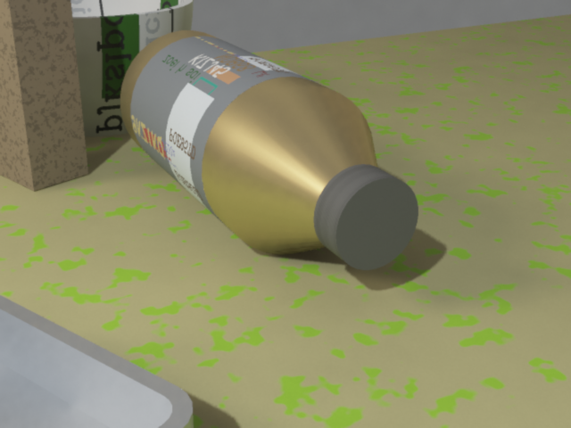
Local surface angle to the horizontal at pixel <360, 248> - 90 degrees
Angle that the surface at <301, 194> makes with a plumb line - 15 degrees
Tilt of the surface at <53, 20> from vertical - 0 degrees
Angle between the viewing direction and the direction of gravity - 66 degrees
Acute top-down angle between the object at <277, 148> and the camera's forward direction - 29 degrees
